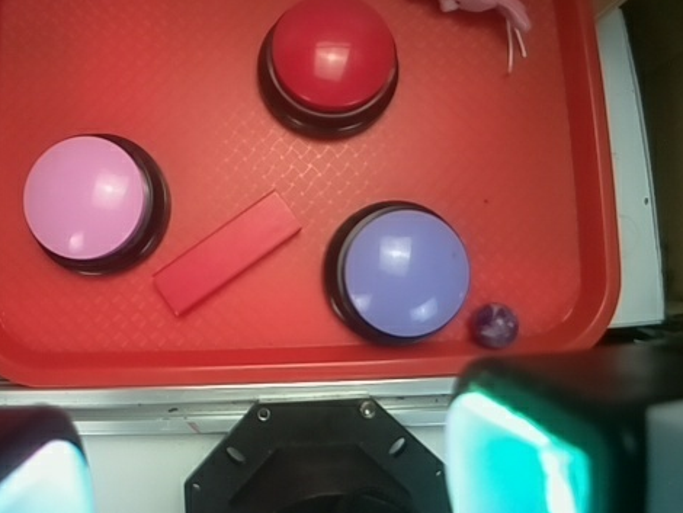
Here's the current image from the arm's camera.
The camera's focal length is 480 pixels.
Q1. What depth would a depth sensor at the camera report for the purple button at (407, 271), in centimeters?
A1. 27.3 cm

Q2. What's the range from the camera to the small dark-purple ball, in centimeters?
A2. 29.3 cm

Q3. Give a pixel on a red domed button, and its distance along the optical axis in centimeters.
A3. (329, 45), 27.6 cm

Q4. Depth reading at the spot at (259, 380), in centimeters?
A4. 28.1 cm

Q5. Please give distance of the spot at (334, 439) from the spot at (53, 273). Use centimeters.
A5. 20.0 cm

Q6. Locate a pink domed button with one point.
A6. (90, 198)

